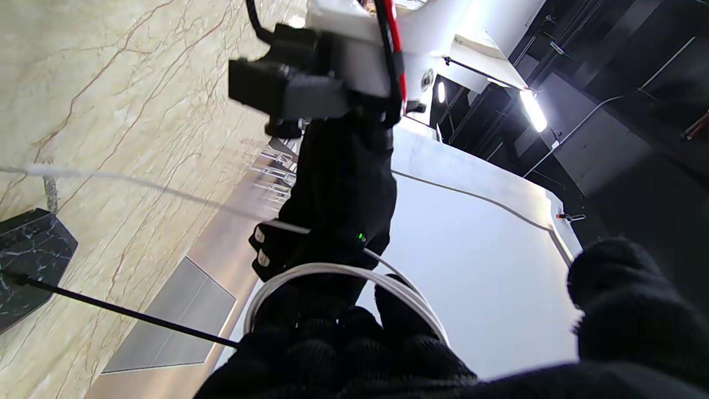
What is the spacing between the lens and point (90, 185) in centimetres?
26.5

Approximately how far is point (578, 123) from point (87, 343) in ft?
12.46

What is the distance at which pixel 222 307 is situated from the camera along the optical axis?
578mm

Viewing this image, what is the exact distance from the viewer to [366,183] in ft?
0.56

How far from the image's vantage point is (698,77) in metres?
2.47

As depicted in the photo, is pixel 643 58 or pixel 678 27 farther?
pixel 643 58

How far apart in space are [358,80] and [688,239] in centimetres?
272.5

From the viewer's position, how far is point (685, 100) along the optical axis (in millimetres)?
2526

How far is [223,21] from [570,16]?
16.216 ft

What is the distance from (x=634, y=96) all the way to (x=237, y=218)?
3.82 meters

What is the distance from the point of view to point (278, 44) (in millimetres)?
135

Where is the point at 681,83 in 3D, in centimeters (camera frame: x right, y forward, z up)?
(286.8, 258.4, 101.8)

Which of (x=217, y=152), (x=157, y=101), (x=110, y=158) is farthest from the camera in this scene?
(x=217, y=152)

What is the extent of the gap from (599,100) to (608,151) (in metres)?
0.68

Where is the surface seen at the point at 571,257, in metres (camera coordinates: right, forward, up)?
(0.821, 1.136, -0.221)

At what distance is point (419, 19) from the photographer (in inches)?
5.42

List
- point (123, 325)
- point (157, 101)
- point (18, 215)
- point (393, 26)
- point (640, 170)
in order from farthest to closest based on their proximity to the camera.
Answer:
1. point (640, 170)
2. point (123, 325)
3. point (157, 101)
4. point (18, 215)
5. point (393, 26)

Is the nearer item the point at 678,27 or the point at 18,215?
the point at 18,215

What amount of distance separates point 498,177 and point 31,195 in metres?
1.45

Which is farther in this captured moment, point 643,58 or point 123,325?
point 643,58

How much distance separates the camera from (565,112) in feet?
10.59

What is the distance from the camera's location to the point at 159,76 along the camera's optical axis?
29.7cm

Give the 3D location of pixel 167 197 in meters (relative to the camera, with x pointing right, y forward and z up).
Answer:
(-0.253, 0.408, 0.003)
